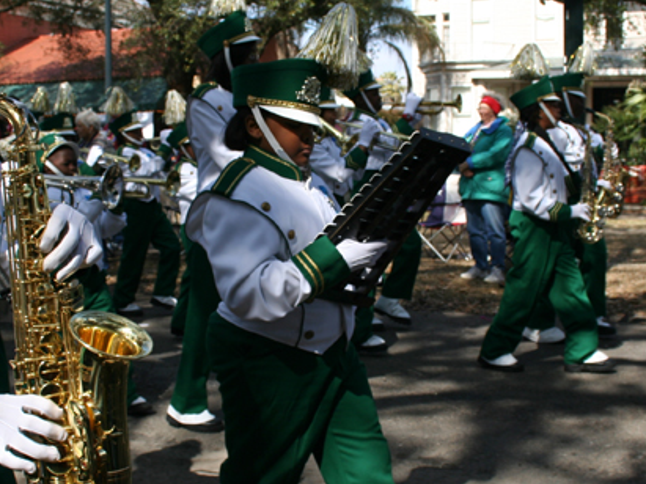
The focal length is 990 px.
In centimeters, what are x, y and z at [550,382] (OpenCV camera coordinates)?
(163, 100, 706)

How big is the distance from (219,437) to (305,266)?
3182mm

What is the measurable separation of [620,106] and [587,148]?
60.8 feet

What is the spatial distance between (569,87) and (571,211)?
1292 millimetres

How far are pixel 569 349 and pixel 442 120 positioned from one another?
36.5 m

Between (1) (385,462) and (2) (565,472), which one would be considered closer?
(1) (385,462)

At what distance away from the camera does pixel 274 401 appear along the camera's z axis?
129 inches

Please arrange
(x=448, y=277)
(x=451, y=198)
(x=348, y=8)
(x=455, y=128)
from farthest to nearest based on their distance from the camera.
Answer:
(x=455, y=128)
(x=451, y=198)
(x=448, y=277)
(x=348, y=8)

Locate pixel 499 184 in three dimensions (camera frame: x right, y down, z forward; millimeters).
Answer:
(2079, -677, 11693)

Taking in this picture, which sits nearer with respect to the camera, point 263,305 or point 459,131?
point 263,305

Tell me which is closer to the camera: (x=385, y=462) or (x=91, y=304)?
(x=385, y=462)

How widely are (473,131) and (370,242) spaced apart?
9.70 meters

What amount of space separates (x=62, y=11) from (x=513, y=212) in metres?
23.0

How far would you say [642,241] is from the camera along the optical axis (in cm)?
1487

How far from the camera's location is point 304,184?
3.48 meters

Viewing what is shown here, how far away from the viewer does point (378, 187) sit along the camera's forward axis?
3031 millimetres

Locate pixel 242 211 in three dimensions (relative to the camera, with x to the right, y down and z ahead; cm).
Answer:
(-26, -10, 323)

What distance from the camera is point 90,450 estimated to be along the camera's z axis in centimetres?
235

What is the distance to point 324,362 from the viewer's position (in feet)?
10.8

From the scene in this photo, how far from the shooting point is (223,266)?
3.20m

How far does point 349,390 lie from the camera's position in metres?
3.34

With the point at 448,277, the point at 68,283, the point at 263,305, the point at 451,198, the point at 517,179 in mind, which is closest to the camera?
the point at 68,283

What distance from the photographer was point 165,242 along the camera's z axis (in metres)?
9.58
